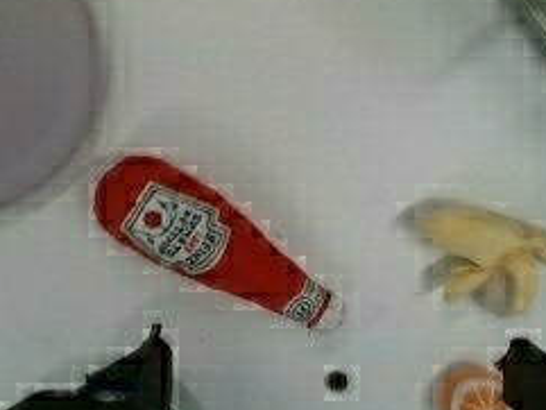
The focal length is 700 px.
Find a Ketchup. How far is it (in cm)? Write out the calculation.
Position in the image: (161, 211)
Endpoints: (202, 281), (243, 216)
Span in the image = √((243 − 202)² + (281 − 216)²) = 77 px
Actual span ≈ 5.8 cm
Distance from the camera = focal length × actual span ÷ span in the image = 700 × 5.8 ÷ 77 = 52.7 cm
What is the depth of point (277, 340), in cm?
55.2
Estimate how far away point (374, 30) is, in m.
0.57
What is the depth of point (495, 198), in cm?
55.9
